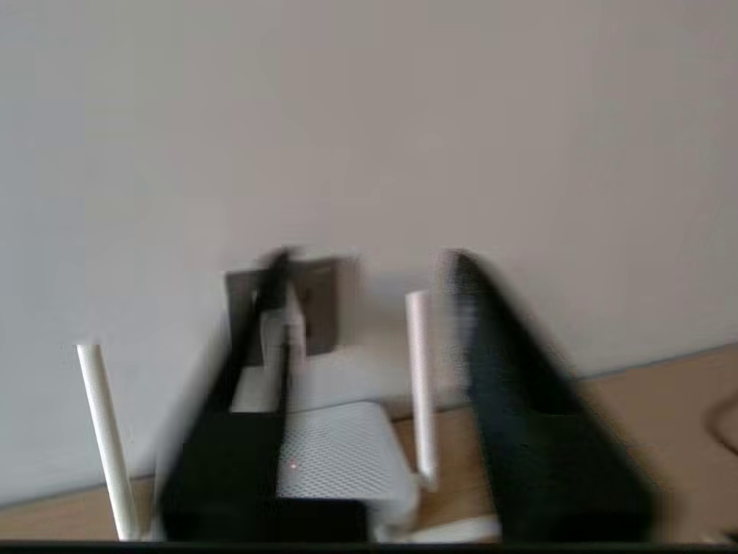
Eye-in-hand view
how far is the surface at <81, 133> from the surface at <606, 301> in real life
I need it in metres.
approximately 0.455 metres
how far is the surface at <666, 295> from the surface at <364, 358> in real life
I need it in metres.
approximately 0.306 metres
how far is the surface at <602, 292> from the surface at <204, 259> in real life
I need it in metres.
approximately 0.358 metres
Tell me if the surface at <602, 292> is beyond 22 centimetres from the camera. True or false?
true
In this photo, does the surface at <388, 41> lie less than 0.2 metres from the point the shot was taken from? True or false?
false
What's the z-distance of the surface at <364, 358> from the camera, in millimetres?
approximately 427 millimetres
